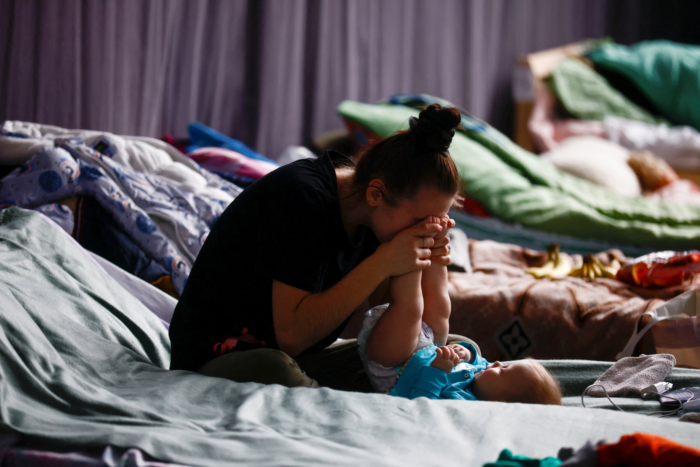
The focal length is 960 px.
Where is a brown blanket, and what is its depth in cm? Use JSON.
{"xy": [540, 307], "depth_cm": 216.6}
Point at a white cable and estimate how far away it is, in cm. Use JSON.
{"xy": [648, 415], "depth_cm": 165.8}
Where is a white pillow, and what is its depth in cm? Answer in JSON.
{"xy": [596, 163], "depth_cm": 350.1}
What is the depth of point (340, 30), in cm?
356.3
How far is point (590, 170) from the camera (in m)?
3.465
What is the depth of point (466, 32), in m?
4.245
